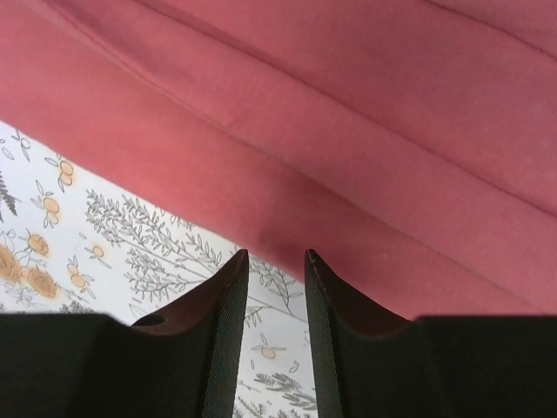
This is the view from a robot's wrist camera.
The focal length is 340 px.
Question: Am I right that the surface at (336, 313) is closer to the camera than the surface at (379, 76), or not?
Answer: yes

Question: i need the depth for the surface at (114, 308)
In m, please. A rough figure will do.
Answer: 0.25 metres

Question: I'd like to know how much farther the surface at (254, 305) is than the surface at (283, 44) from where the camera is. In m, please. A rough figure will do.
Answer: 0.07 metres

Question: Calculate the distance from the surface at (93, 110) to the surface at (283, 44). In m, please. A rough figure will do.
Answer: 0.11 metres

